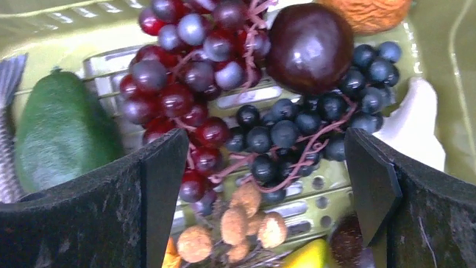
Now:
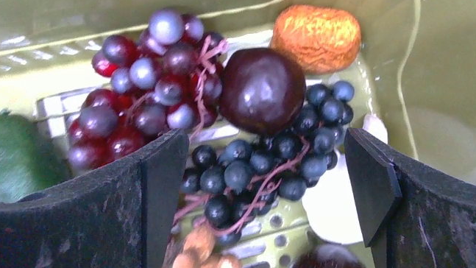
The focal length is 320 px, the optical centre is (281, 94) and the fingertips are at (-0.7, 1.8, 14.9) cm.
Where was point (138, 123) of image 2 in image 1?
[188, 79]
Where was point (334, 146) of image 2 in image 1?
[382, 106]
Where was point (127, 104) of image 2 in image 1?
[174, 62]
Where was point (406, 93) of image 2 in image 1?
[459, 53]
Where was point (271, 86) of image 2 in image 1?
[321, 43]
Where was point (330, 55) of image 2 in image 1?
[381, 12]
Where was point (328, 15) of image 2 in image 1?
out of view
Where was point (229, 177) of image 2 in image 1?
[275, 137]
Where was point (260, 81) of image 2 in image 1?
[311, 38]
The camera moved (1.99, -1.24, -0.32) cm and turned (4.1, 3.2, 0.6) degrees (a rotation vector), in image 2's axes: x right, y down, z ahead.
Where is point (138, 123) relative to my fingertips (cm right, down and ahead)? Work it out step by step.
Same point in image 1: (188, 79)
Lens distortion: small
Corrected for the turn = (188, 79) rotated by (-4.1, -3.2, -0.6) degrees = (168, 103)
Parallax in x = 168 - 138 = 30 px
Pixels from centre = 168 - 281 = -113 px
Depth = (focal length * move right - pixels from centre * move ahead) / parallax = (320 * 1.99 - (-113) * (-0.32)) / 30 = (636.8 - 36.16) / 30 = 600.64 / 30 = 20.0 cm
Right of the camera = (x - centre x) * depth / focal length = (138 - 281) * 20.0 / 320 = -8.9 cm
Down from the camera = (y - centre y) * depth / focal length = (123 - 94) * 20.0 / 320 = 1.8 cm
From the fingertips = (right, down, depth) - fingertips = (-8.9, 1.8, 20.0) - (-0.7, 1.8, 14.9) = (-8.2, 0.0, 5.1) cm
Between the fingers? no
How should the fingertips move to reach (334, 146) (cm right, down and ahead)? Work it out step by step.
Same point in image 1: (382, 106)
Lens distortion: small
Corrected for the turn = (382, 106) rotated by (-4.1, -3.2, -0.6) degrees = (363, 128)
Parallax in x = 363 - 334 = 29 px
Pixels from centre = 363 - 281 = 82 px
Depth = (focal length * move right - pixels from centre * move ahead) / parallax = (320 * 1.99 - 82 * (-0.32)) / 29 = (636.8 - (-26.24)) / 29 = 663.04 / 29 = 22.9 cm
Right of the camera = (x - centre x) * depth / focal length = (334 - 281) * 22.9 / 320 = 3.8 cm
Down from the camera = (y - centre y) * depth / focal length = (146 - 94) * 22.9 / 320 = 3.7 cm
From the fingertips = (right, down, depth) - fingertips = (3.8, 3.7, 22.9) - (-0.7, 1.8, 14.9) = (4.5, 1.9, 8.0) cm
Between the fingers? no
